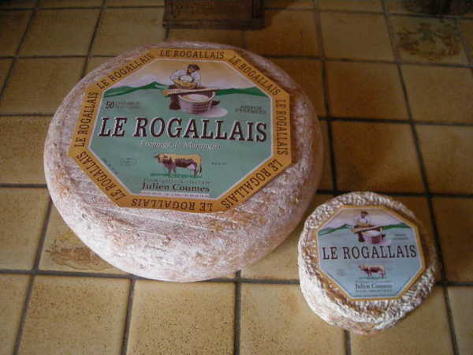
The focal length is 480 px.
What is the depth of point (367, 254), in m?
0.455
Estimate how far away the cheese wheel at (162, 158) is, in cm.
51.8
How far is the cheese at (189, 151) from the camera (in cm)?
51.8
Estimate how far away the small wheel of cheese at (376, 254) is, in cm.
48.1
